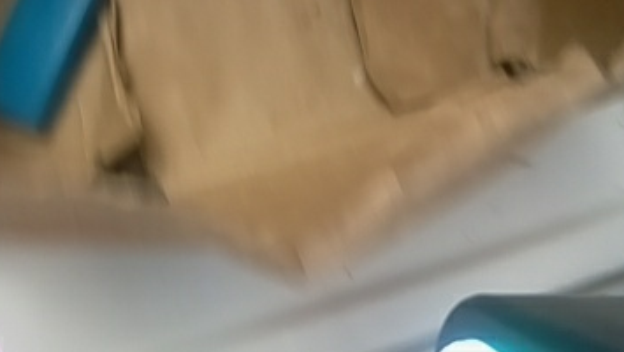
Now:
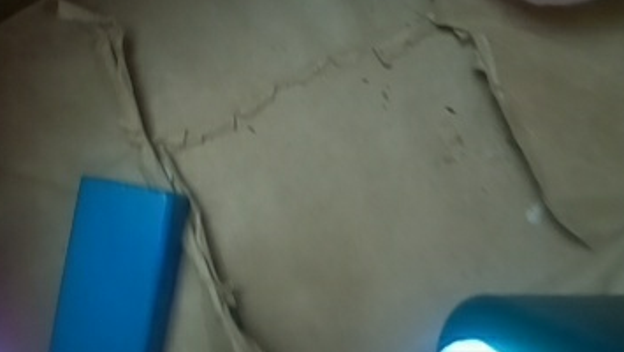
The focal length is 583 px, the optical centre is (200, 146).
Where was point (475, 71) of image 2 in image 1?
out of view
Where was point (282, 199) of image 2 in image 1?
[178, 18]
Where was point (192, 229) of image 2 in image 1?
[107, 18]
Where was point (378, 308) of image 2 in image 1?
[228, 114]
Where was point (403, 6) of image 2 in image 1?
out of view
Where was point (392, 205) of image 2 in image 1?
[257, 42]
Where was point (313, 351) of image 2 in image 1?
[173, 133]
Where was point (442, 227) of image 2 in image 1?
[288, 67]
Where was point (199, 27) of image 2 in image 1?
out of view
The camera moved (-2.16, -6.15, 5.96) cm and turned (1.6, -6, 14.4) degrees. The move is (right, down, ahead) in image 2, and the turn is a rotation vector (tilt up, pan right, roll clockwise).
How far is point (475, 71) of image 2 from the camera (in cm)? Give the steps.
Match in image 1: out of view, so can't triangulate
Estimated depth ≈ 17.6 cm
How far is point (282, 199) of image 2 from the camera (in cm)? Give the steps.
Match in image 1: (178, 18)
Lens distortion: small
With the camera's turn undone = (178, 18) rotated by (-1.6, 6, -14.4) degrees = (209, 37)
Disparity in y = 37 − 199 = -162 px
Pixels from centre = 37 − 146 = -109 px
Depth = (focal length × move down − pixels from centre × move ahead) ÷ disparity = (583 × (-6.15) − (-109) × 5.96) ÷ (-162) = (-3585.45 − (-649.64)) ÷ (-162) = -2935.81 ÷ (-162) = 18.1 cm
